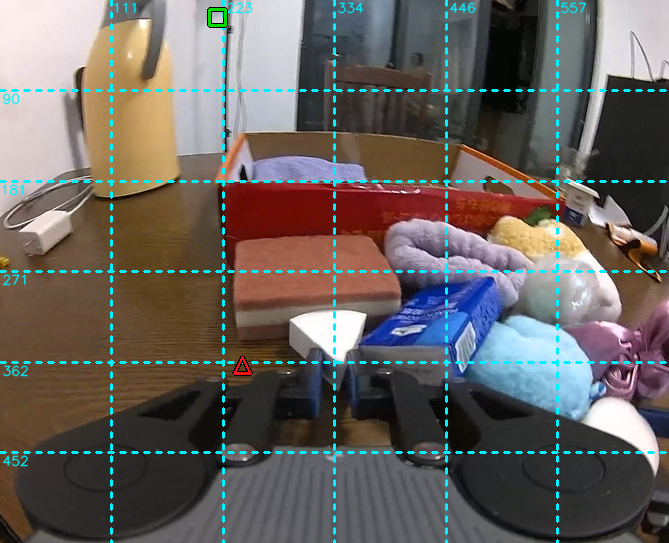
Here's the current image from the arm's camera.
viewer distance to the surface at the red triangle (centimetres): 17
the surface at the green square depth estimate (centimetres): 132
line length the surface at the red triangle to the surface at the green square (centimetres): 196
